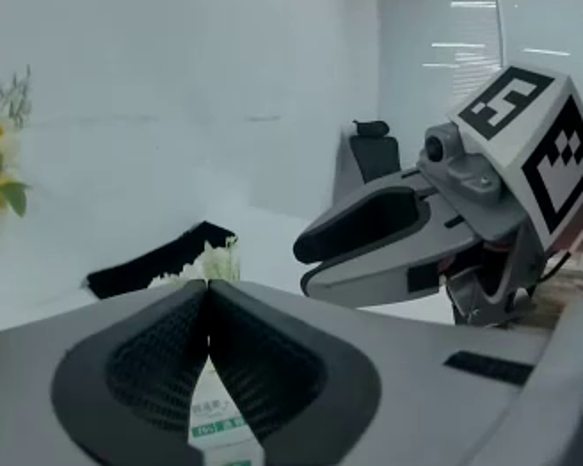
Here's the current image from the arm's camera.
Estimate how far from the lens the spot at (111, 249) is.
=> Its depth is about 44.7 cm.
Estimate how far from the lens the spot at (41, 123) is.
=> Its depth is about 24.9 cm.
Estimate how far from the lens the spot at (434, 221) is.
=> Its depth is about 15.8 cm.
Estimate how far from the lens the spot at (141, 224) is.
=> Its depth is about 50.2 cm.
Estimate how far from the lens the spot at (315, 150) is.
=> Its depth is about 156.2 cm.
